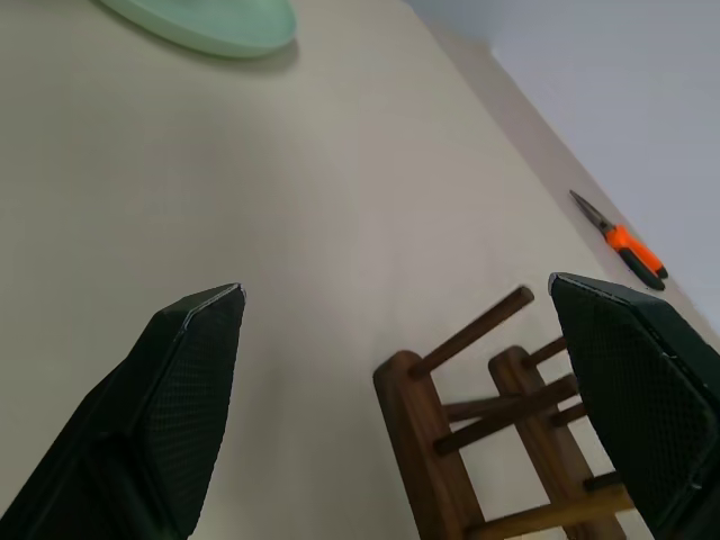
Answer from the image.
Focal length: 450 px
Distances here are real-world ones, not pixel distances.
> How far is pixel 195,366 from pixel 603,417?
Looks like 0.073 meters.
> How far is pixel 542,190 from pixel 387,351?
Looks like 0.377 meters.
> How far is pixel 658,416 from pixel 540,509?
Looks like 0.130 meters.
> Find the distance between pixel 658,416 and the camera.
0.066 meters or so.
> I'd like the distance from the camera to pixel 387,351.
Around 0.246 meters.
> Looking at this photo, what's the depth of pixel 542,190?
Close to 0.528 meters.
> Does pixel 333,312 fall at a range of less than 0.1 meters from the camera?
no
> Tell me by how much pixel 540,509 is farther from the camera than pixel 603,417.
0.091 meters.
